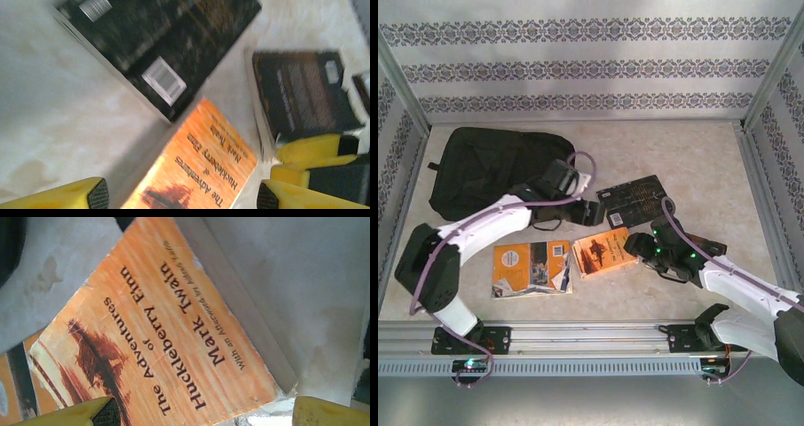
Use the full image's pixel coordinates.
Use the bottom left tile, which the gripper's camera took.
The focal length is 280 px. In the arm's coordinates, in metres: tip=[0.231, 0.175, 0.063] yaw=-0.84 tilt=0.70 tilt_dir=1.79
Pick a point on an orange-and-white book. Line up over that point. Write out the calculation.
Orange-and-white book: pixel (7, 387)
Going straight down, the gripper lands at: (249, 380)
Gap right in the image ≈ -0.310 m
Gap up in the image ≈ -0.086 m
Image right, in the arm's axes = (cos(yaw), sin(yaw)) = (cos(-0.84), sin(-0.84)) = (0.667, -0.745)
Image up, in the arm's axes = (-sin(yaw), cos(yaw)) = (0.745, 0.667)
Move = gap right × image right + gap up × image up = -0.310 × (0.667, -0.745) + (-0.086) × (0.745, 0.667) = (-0.271, 0.174) m
Target = tip + move = (0.231, 0.175) + (-0.271, 0.174) = (-0.040, 0.349) m
Length of the move = √((-0.271)² + 0.174²) = 0.322 m
Lined up to begin with (within 0.02 m)? 0.322 ≥ 0.02, so no
